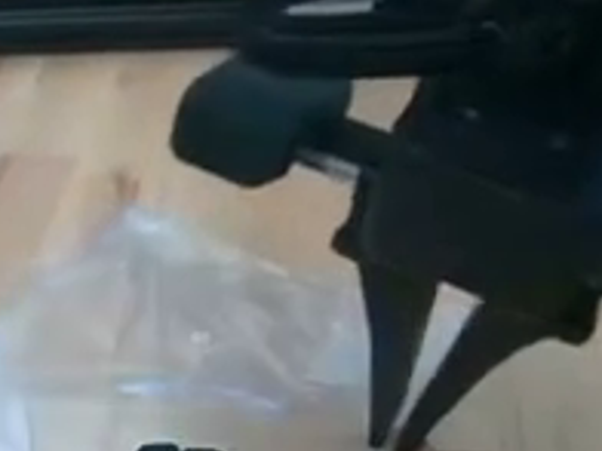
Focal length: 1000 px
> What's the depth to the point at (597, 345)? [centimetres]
I'd say 38.0 centimetres.
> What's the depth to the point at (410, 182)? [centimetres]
I'd say 26.7 centimetres.
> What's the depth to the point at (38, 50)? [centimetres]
I'd say 60.0 centimetres.
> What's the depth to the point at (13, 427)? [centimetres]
I'd say 33.4 centimetres.
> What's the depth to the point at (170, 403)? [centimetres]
I'd say 34.8 centimetres.
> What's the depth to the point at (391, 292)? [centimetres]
I'd say 30.8 centimetres.
